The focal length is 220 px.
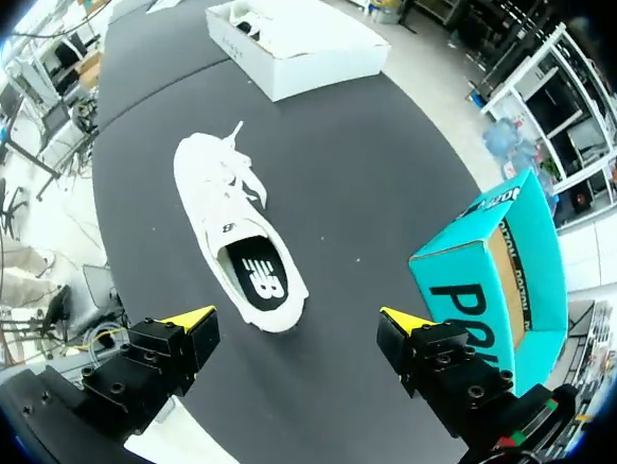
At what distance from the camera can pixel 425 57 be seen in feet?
5.944

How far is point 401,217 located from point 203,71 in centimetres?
51.0

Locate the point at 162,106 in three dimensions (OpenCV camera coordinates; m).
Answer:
(-0.294, -0.257, 0.334)

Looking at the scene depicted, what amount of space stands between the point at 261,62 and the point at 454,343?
436mm

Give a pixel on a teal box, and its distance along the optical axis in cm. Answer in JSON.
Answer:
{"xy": [489, 290], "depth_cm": 18.7}

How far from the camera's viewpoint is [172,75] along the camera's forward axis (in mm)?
356

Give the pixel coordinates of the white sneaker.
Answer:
(240, 238)

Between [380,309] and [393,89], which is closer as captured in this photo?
[380,309]

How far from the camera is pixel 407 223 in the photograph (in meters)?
0.345

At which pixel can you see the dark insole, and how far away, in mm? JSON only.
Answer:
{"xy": [261, 280], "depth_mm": 259}

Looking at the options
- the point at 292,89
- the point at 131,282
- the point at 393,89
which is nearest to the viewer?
the point at 131,282

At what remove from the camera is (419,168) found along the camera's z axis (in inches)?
14.80

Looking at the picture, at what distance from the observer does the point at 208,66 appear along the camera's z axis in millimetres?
373

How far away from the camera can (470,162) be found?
4.760 ft

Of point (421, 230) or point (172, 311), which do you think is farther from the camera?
point (421, 230)

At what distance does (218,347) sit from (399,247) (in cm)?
30.5

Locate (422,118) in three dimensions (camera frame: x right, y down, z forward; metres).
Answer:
(0.261, -0.257, 0.416)

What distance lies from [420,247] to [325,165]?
205mm

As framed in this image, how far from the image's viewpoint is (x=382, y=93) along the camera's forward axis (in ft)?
1.358

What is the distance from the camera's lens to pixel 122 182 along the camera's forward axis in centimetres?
29.0
